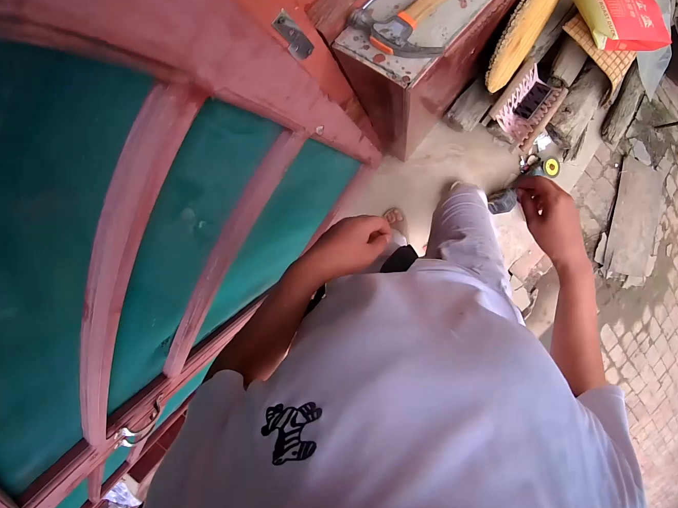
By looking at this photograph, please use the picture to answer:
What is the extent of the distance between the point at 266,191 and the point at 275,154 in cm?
5.1

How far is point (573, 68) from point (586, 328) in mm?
1115

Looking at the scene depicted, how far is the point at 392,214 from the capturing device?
4.352 feet

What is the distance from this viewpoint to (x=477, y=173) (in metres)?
1.255

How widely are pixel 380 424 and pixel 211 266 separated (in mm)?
334

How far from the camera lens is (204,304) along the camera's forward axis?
445 mm

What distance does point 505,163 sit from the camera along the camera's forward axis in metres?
1.244

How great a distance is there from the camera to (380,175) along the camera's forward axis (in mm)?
1286

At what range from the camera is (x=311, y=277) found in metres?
0.382

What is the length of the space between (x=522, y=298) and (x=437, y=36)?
1587 mm

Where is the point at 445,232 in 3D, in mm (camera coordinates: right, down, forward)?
(234, -47, 669)

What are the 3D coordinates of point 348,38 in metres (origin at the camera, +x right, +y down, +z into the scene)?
(0.008, -0.257, 0.314)

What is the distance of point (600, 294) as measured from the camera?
1.616 m

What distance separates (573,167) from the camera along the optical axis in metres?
1.190

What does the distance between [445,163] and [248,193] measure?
1097 mm

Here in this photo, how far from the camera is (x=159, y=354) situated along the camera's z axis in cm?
45.5

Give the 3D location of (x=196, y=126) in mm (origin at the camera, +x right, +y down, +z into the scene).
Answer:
(-678, -597, 1297)

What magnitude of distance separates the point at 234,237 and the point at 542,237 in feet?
1.304
